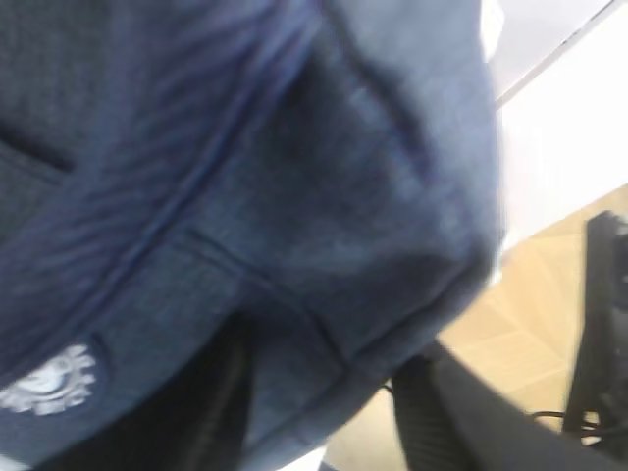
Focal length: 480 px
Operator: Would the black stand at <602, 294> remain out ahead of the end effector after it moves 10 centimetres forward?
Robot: yes
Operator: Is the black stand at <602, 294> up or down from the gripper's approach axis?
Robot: down
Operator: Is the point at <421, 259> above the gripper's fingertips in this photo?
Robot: yes
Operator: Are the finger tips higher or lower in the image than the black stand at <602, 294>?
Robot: lower
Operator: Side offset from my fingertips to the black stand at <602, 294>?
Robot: right: 8.8 inches
